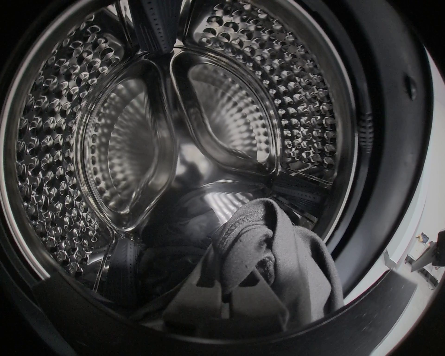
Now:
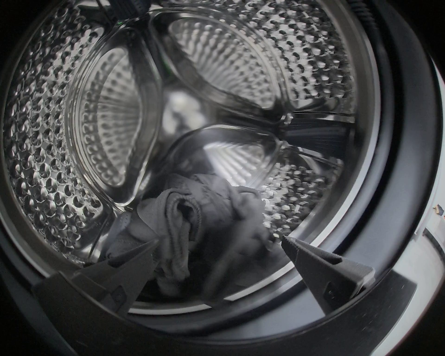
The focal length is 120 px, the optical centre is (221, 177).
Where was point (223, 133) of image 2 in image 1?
[222, 184]
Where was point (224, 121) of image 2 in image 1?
[225, 172]
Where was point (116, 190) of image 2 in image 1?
[119, 216]
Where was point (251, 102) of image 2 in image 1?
[250, 157]
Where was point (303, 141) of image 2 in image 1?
[288, 196]
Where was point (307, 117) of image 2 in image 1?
[294, 176]
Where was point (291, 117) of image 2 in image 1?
[281, 170]
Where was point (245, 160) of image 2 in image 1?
[237, 203]
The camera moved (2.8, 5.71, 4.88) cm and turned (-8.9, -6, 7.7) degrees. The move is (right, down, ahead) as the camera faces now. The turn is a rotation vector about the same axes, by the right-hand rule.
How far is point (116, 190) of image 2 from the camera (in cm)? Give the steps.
Match in image 1: (119, 216)
Lens distortion: too large to triangulate
Depth by eye ≈ 21.3 cm
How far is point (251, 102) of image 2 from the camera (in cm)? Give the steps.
Match in image 1: (250, 157)
Lens distortion: too large to triangulate
Depth by eye ≈ 23.0 cm
